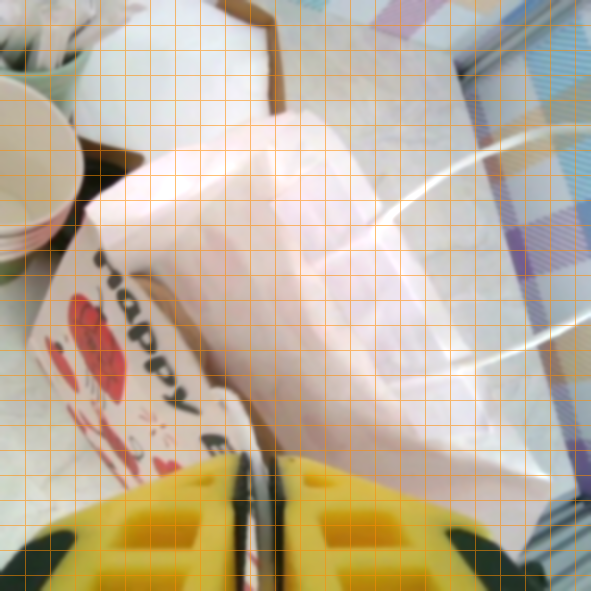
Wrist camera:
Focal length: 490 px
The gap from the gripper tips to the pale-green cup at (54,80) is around 27 cm.
